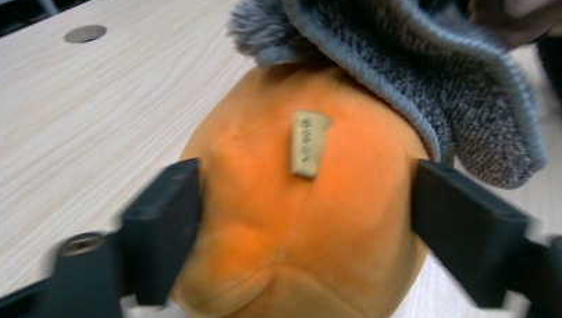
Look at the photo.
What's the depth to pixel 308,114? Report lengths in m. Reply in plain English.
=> About 0.086 m from the camera.
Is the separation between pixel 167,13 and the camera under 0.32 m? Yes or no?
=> no
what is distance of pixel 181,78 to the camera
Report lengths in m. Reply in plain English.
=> Its depth is about 0.307 m.
